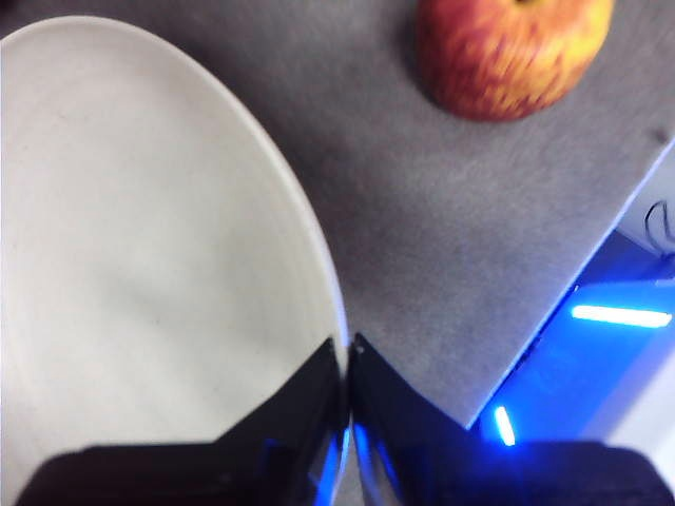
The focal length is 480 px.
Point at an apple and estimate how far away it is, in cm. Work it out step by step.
Pixel: (512, 53)
Opposite edges: (417, 61), (591, 61)
Apparent size = 591 - 417 = 174 px
Actual size ≈ 6.4 cm
Distance = focal length · actual size / apparent size = 480 · 6.4 / 174 = 17.7 cm
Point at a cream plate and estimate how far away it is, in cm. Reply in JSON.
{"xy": [137, 265], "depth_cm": 18.2}
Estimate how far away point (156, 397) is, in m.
0.189
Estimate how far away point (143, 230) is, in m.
0.176
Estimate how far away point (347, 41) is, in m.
0.231
